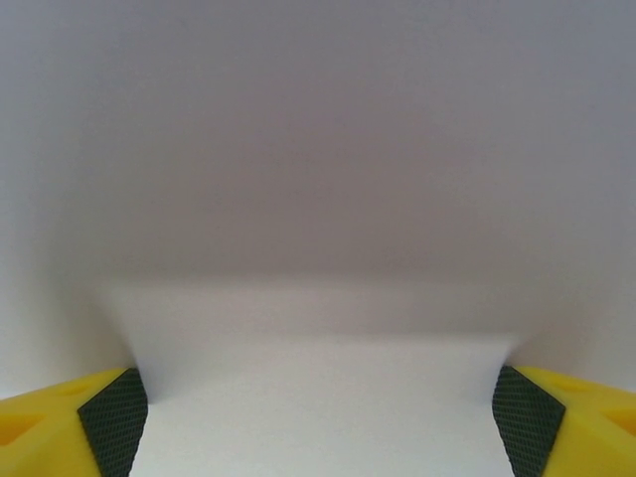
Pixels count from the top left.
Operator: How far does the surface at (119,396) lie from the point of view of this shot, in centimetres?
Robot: 8.4 centimetres
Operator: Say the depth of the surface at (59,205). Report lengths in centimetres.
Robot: 7.2 centimetres
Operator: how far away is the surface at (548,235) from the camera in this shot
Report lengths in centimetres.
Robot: 7.4 centimetres
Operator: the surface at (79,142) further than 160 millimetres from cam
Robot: No
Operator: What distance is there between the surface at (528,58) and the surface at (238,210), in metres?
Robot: 0.054 metres
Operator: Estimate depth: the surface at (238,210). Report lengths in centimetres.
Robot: 7.2 centimetres
